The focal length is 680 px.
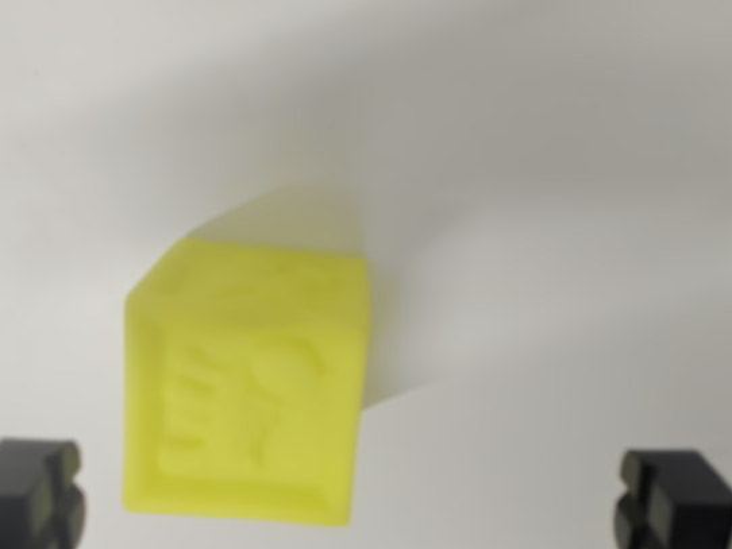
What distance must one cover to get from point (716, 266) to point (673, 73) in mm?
57

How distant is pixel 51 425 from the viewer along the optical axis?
0.695 ft

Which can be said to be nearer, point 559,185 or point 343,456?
point 343,456

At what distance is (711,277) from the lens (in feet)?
0.660

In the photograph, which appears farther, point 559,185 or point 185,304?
point 559,185

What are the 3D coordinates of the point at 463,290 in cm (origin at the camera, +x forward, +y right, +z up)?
(20.2, 2.9, -0.5)

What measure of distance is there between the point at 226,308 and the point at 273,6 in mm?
82

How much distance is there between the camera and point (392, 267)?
20.0 centimetres

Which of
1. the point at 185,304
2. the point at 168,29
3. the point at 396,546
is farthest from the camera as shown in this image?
the point at 396,546

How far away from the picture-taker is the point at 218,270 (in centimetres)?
17.7

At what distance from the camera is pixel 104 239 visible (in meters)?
0.196

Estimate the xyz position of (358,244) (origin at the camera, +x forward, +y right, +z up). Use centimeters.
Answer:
(19.8, -0.2, 0.9)

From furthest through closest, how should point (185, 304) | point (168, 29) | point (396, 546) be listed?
point (396, 546), point (168, 29), point (185, 304)

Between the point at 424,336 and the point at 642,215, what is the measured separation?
0.071 metres

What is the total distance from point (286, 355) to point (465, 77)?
0.294 feet

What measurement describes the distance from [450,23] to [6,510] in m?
0.152

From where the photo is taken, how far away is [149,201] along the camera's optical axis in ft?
0.635

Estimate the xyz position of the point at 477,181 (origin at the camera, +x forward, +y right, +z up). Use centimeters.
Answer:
(19.3, 3.1, 2.6)

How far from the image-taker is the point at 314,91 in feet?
0.611

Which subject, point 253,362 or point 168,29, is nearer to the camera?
point 253,362

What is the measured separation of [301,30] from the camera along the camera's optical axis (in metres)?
0.182

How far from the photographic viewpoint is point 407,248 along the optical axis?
0.650ft

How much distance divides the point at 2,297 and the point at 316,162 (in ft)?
0.332
